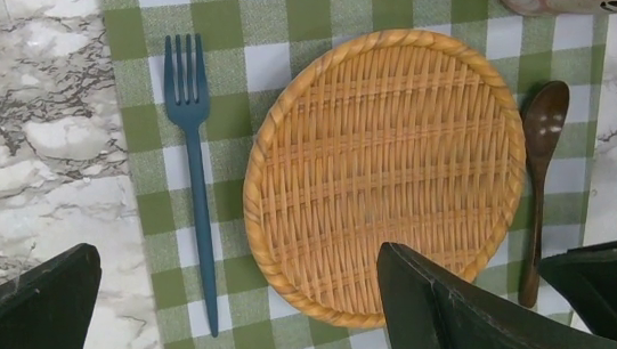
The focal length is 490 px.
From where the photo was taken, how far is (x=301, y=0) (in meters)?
0.266

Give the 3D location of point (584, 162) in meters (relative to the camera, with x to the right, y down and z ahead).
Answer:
(0.184, -0.008, 0.347)

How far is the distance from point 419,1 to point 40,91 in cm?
21.1

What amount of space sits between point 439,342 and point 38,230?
22.7cm

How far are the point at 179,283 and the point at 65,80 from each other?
5.05 inches

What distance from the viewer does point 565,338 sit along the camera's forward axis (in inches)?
3.17

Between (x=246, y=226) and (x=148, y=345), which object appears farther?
(x=148, y=345)

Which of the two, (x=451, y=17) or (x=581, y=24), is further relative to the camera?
(x=581, y=24)

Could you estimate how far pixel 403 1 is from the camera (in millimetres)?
286

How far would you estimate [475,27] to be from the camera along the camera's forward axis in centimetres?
30.6

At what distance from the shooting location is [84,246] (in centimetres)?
13.3

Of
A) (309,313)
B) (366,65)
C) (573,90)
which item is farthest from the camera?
(573,90)

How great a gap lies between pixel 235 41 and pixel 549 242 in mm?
260

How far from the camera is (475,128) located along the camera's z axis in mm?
307

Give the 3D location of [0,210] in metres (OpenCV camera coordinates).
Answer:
(-0.160, 0.019, 0.242)

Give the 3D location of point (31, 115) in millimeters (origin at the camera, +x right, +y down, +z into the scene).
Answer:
(-139, -30, 236)

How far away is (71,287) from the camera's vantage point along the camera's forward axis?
11.9 cm

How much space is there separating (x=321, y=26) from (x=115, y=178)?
0.455 feet

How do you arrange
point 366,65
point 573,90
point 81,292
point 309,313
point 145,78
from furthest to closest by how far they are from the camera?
point 573,90
point 309,313
point 366,65
point 145,78
point 81,292

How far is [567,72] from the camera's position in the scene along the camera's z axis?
1.090 feet

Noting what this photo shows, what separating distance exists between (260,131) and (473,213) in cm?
15.4

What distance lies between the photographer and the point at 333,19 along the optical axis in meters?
0.275

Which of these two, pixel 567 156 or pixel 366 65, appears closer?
pixel 366 65
